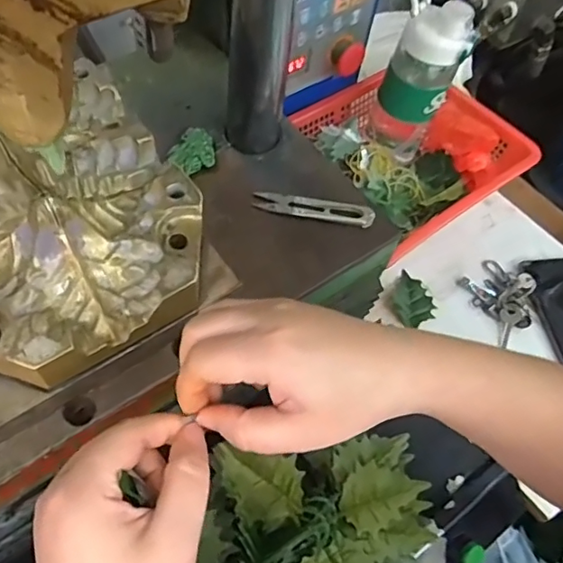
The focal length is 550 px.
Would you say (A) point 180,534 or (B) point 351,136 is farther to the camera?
(B) point 351,136

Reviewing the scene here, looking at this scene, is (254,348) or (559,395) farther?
(559,395)

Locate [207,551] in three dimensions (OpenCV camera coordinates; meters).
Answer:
(-0.054, 0.199, 0.398)

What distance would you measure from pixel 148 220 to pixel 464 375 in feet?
0.742

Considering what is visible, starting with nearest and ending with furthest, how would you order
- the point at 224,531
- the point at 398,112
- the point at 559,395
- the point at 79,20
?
the point at 79,20 → the point at 559,395 → the point at 224,531 → the point at 398,112

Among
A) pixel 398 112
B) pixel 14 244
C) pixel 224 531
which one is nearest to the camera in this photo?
pixel 14 244

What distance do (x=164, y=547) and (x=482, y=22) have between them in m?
1.096

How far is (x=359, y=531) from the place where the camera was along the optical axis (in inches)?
16.60

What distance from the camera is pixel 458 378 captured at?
0.888 feet

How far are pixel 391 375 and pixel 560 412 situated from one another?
11.3 centimetres

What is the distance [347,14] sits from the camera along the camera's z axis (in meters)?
0.623

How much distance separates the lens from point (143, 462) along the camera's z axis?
262 mm

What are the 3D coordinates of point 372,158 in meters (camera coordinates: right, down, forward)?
(0.111, -0.152, 0.679)

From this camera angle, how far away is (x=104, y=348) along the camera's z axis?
33.7cm

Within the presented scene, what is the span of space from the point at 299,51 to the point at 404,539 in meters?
0.498

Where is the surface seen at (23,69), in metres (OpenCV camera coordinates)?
(-0.082, -0.067, 0.171)

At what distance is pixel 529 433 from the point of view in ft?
1.001

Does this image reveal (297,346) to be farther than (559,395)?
No

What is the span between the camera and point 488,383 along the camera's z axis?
278mm

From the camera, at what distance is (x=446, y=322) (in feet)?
2.041

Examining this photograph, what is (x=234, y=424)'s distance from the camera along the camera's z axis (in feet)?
0.852

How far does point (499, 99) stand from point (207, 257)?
4.030 feet

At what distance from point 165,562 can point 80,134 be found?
33.4cm
